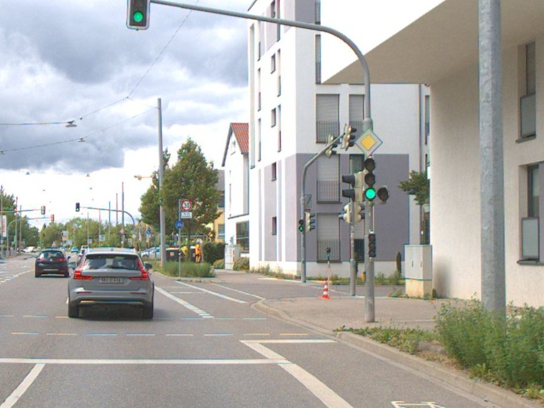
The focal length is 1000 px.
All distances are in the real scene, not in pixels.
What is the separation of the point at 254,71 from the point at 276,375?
52.0m

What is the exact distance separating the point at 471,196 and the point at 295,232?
2322cm

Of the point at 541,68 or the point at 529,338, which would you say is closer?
the point at 529,338

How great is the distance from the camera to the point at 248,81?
209 feet

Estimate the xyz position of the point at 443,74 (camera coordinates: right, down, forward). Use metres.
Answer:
(4.96, -3.57, 30.12)

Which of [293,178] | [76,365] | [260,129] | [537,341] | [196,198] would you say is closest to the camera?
[537,341]

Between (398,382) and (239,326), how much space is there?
855 centimetres

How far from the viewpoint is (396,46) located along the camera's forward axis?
84.1 ft

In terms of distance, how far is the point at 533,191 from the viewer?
25.8m

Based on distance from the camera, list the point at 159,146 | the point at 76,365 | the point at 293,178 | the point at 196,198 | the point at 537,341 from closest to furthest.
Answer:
the point at 537,341
the point at 76,365
the point at 293,178
the point at 196,198
the point at 159,146

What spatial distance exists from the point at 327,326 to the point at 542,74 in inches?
346

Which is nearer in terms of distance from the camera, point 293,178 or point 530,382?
point 530,382

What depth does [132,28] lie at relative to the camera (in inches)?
777

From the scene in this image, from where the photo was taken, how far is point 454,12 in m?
22.4

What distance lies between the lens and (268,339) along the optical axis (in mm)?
17455

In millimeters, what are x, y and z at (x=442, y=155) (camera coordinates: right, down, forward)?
(5081, -1368, 30921)

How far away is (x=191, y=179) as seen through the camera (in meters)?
56.3

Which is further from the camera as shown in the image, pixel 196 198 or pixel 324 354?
pixel 196 198

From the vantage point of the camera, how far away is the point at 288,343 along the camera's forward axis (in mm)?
16816

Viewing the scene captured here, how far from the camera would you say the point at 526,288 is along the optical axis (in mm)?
25581

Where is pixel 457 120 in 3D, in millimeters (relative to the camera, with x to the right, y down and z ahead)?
(5327, -2291, 29825)

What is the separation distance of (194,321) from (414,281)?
10888 mm

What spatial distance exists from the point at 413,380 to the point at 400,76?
751 inches
